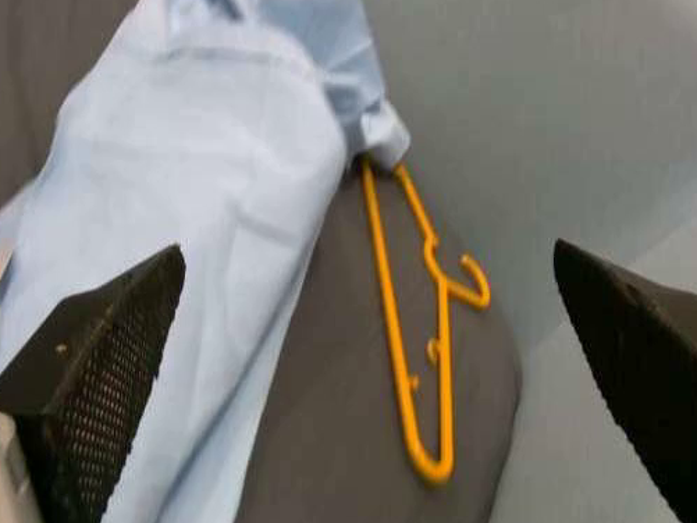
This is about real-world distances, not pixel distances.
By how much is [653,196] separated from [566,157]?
0.048 meters

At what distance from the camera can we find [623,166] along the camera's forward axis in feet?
0.855

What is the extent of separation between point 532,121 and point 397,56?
94mm

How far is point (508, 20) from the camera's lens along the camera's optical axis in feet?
0.889

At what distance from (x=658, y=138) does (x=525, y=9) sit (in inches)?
3.56

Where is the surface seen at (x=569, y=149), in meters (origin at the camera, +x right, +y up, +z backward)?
(0.131, 0.050, -0.272)

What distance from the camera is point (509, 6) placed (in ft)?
0.883

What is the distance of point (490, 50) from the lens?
28.0 cm

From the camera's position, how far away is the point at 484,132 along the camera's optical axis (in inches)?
11.74

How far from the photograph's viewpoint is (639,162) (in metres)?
0.257

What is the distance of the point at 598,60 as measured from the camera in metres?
0.255

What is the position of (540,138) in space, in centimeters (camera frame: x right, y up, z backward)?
(11.7, 5.6, -27.8)

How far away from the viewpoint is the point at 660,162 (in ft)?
0.827

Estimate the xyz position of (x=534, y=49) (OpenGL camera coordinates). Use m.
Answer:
(0.109, 0.093, -0.268)

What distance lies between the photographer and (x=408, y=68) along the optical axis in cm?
30.9
